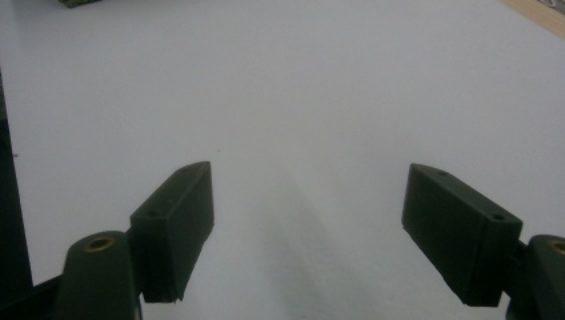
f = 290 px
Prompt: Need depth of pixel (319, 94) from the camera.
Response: 24.9cm

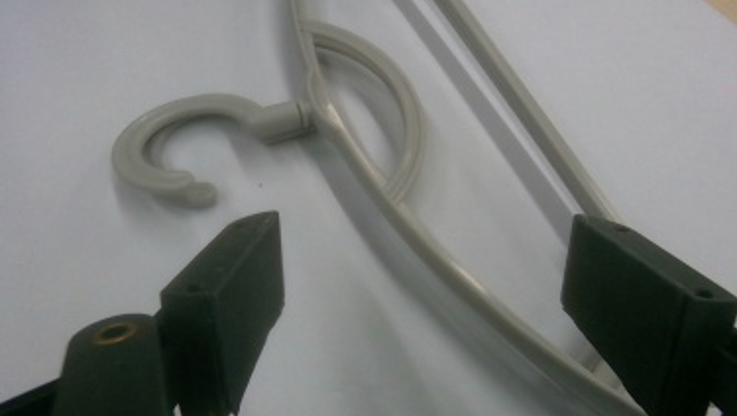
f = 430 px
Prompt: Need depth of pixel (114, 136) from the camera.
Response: 20.4cm

